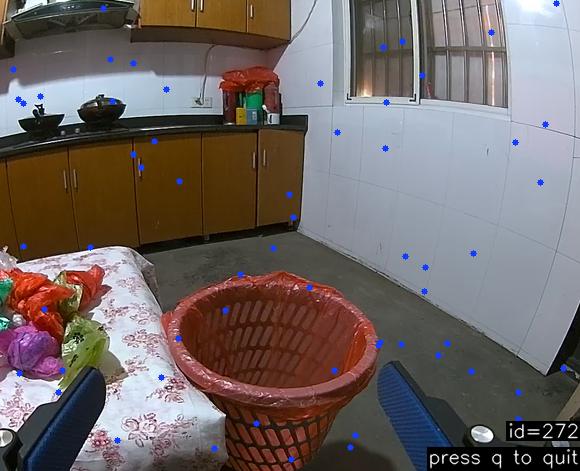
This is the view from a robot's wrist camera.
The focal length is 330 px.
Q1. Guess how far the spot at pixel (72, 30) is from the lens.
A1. 1.58 metres

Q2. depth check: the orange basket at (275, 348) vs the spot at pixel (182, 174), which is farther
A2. the spot at pixel (182, 174)

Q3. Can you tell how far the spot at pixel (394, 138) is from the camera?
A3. 1.67 metres

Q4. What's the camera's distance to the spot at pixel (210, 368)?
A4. 0.49 metres

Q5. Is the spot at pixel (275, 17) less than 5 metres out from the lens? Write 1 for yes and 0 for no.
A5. 1

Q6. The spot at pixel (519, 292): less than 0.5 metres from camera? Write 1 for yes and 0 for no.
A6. 0

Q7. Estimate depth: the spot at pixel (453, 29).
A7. 1.38 metres

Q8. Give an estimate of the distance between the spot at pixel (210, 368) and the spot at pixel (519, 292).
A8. 1.31 metres

